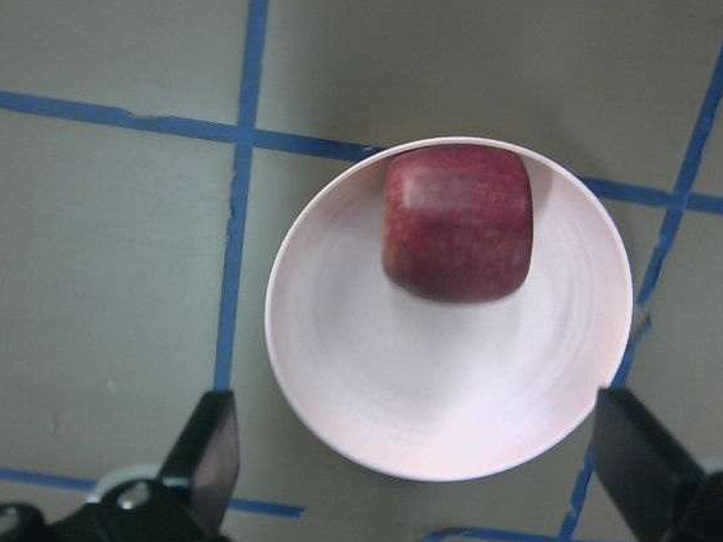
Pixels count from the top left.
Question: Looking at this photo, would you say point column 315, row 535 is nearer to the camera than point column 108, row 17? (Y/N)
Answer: N

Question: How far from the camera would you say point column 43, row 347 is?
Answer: about 365 mm

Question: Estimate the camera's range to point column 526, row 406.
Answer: about 355 mm

